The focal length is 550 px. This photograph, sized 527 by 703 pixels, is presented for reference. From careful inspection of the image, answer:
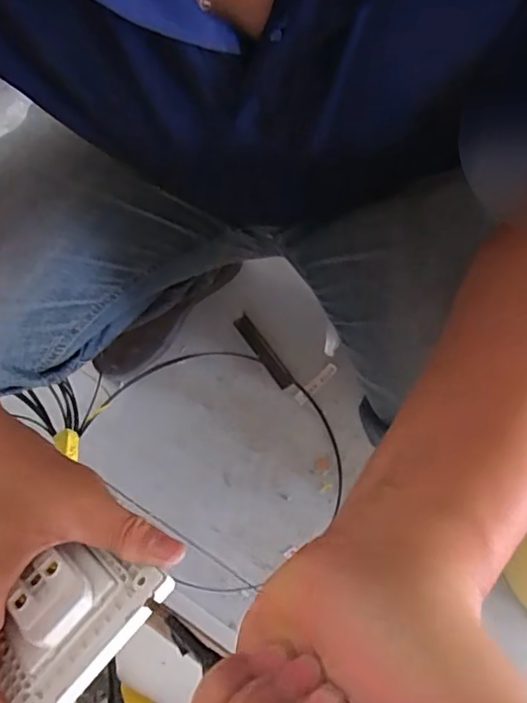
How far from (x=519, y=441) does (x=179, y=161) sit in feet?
0.81

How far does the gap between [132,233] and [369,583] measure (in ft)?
1.21

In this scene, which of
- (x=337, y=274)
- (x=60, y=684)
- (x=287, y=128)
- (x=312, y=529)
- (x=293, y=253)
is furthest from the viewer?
(x=312, y=529)

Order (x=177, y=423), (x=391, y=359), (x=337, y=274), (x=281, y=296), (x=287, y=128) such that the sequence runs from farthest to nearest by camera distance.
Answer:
(x=281, y=296)
(x=177, y=423)
(x=337, y=274)
(x=391, y=359)
(x=287, y=128)

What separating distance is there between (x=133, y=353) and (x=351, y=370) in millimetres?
290

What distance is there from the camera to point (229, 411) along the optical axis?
718mm

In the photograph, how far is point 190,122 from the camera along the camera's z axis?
275 millimetres

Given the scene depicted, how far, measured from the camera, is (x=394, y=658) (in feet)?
0.47

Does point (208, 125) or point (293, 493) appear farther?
point (293, 493)

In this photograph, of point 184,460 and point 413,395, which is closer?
point 413,395

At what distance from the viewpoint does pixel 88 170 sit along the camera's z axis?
0.45 m

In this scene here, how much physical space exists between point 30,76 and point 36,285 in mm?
161

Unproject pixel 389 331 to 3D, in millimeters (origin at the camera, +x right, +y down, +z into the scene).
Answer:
(88, -14, 380)

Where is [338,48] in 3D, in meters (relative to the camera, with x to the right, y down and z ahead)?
(0.029, -0.118, 0.212)

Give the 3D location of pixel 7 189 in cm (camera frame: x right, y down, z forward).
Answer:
(-18.9, -12.0, 40.3)

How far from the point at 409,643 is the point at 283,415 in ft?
1.87

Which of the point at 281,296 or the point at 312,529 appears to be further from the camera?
the point at 281,296

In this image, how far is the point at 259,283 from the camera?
792mm

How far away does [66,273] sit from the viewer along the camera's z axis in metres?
0.42

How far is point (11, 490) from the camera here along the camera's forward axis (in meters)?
0.25

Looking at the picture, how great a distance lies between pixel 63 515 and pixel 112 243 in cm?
25.1

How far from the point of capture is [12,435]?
0.896ft

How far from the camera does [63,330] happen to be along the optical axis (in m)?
0.43
